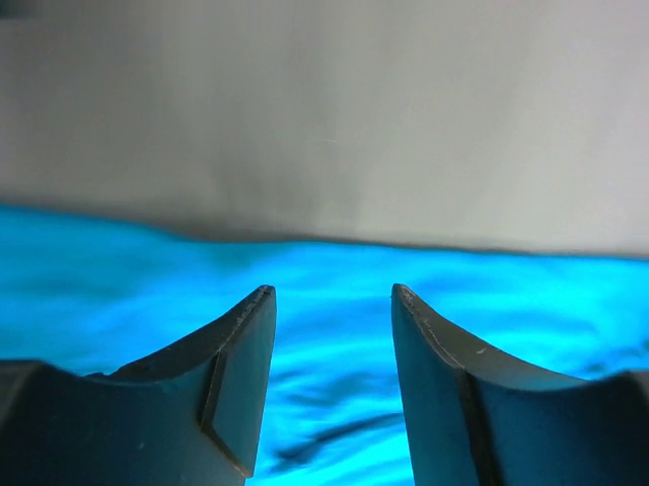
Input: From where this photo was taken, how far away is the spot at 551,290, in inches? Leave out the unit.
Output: 10.0
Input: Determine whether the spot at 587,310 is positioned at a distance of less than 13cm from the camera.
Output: no
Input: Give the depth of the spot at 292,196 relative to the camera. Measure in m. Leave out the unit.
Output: 0.161
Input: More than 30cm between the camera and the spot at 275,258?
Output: no
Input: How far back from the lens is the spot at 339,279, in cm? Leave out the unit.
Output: 18.6
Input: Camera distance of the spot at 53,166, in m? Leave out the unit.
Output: 0.125
